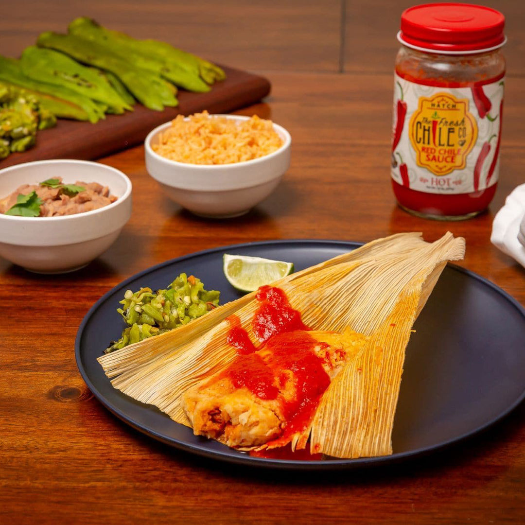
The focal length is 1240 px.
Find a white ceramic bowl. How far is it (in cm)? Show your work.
Pixel: (218, 178)
Endpoints: (153, 178), (282, 177)
Apparent size = sqrt((282 - 153)^2 + (178 - 177)^2) = 129 px
True size: about 9.1 cm
Distance from the camera = focal length * true size / apparent size = 1240 * 9.1 / 129 = 87.5 cm
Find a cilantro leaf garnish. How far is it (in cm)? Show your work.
Pixel: (63, 187)
Endpoints: (40, 183), (84, 190)
Apparent size = sqrt((84 - 40)^2 + (190 - 183)^2) = 45 px
True size: about 3.0 cm
Distance from the camera = focal length * true size / apparent size = 1240 * 3.0 / 45 = 82.7 cm
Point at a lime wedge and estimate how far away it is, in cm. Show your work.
Pixel: (253, 271)
Endpoints: (223, 271), (293, 270)
Apparent size = sqrt((293 - 223)^2 + (271 - 270)^2) = 70 px
True size: about 4.4 cm
Distance from the camera = focal length * true size / apparent size = 1240 * 4.4 / 70 = 77.9 cm
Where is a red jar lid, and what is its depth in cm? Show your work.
Pixel: (452, 28)
Endpoints: (401, 27), (502, 29)
Apparent size = sqrt((502 - 401)^2 + (29 - 27)^2) = 101 px
True size: about 6.7 cm
Distance from the camera = focal length * true size / apparent size = 1240 * 6.7 / 101 = 82.3 cm
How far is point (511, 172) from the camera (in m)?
0.985
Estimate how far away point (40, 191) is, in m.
0.832
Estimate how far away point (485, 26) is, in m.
0.820
